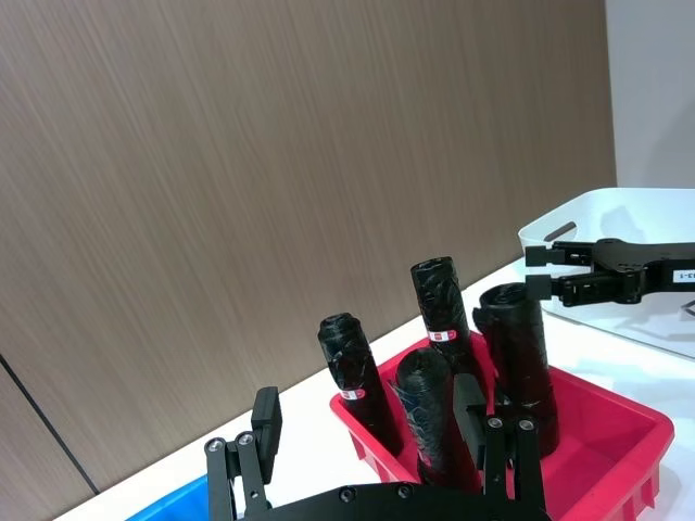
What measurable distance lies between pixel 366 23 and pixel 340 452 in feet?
1.752

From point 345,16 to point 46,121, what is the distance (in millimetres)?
368

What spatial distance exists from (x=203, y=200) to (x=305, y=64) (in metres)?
0.213

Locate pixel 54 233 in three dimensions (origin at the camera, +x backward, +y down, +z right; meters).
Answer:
(-0.454, -0.022, -0.315)

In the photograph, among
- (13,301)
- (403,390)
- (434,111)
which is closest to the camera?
(403,390)

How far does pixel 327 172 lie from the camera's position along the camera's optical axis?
0.578 metres

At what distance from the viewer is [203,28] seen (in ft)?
1.576

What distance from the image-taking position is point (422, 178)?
648 mm

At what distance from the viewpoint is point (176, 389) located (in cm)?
54.0

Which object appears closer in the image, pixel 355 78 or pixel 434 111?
pixel 355 78

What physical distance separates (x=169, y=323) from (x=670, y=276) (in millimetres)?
507

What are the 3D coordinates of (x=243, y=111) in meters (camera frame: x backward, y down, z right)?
(-0.516, -0.173, -0.128)

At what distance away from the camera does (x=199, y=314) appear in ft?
1.762

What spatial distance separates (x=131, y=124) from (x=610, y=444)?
561 mm

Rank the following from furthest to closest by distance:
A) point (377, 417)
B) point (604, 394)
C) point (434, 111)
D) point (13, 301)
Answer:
point (434, 111) → point (13, 301) → point (377, 417) → point (604, 394)

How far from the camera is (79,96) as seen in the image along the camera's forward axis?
442 mm

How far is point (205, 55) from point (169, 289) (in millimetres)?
276

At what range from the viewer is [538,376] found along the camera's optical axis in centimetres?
36.1

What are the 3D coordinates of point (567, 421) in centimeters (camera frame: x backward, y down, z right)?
(-39.0, 15.4, 20.0)

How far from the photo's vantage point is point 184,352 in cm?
53.7

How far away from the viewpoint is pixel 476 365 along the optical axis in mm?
460

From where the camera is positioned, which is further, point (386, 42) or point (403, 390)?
point (386, 42)

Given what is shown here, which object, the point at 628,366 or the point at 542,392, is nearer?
the point at 542,392
